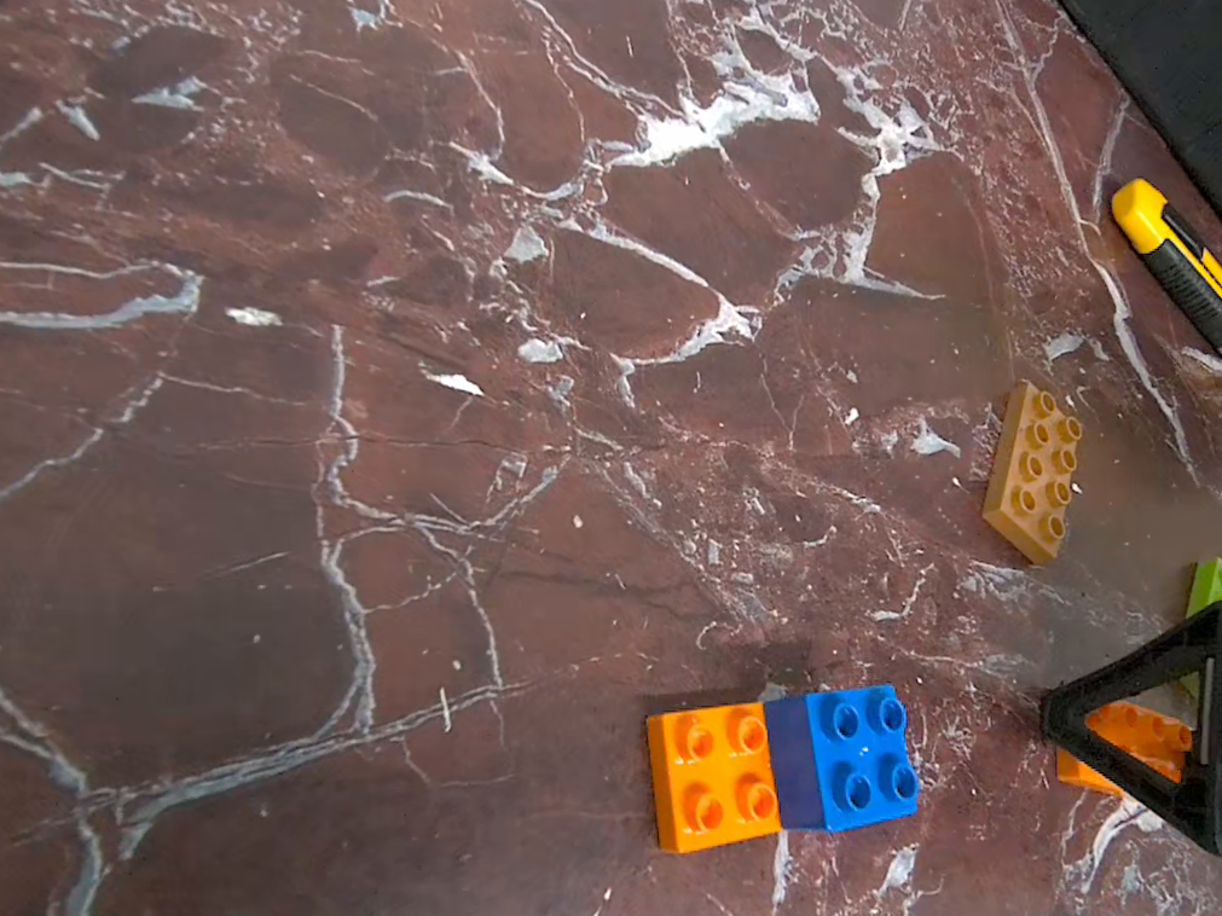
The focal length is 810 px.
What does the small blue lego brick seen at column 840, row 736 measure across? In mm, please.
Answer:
36 millimeters
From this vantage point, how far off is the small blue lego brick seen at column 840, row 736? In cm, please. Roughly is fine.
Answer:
20 centimeters
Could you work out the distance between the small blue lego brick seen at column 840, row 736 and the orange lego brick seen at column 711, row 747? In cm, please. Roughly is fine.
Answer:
3 centimeters
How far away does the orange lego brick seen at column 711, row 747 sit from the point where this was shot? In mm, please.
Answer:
208 millimeters
